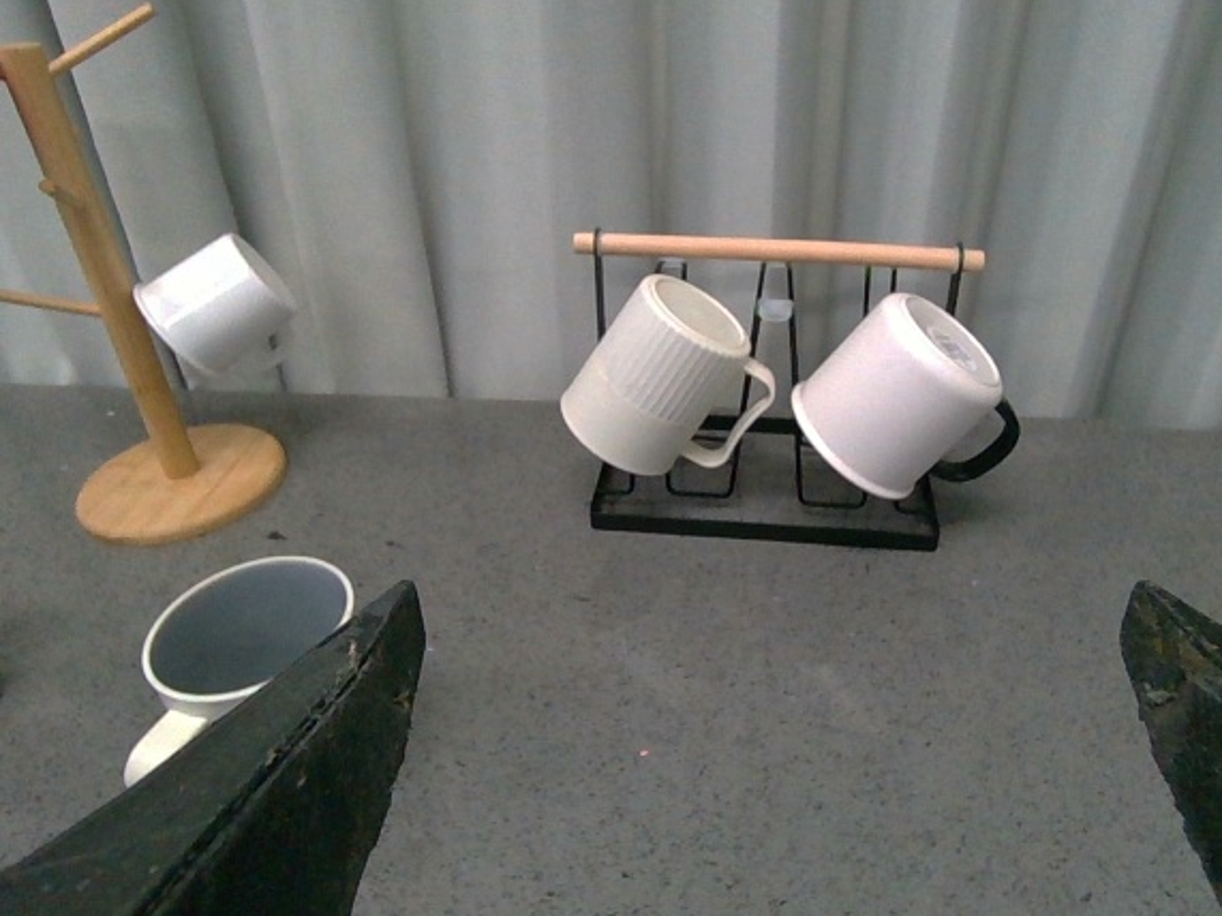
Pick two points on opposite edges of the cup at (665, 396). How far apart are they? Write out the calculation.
Physical size ≈ 11.8 cm
Opposite edges: (614, 465), (729, 311)
Size in the image = √((729 - 614)² + (465 - 311)²) = 192 px
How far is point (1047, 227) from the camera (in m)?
0.635
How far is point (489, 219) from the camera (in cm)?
63.3
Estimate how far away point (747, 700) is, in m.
0.440
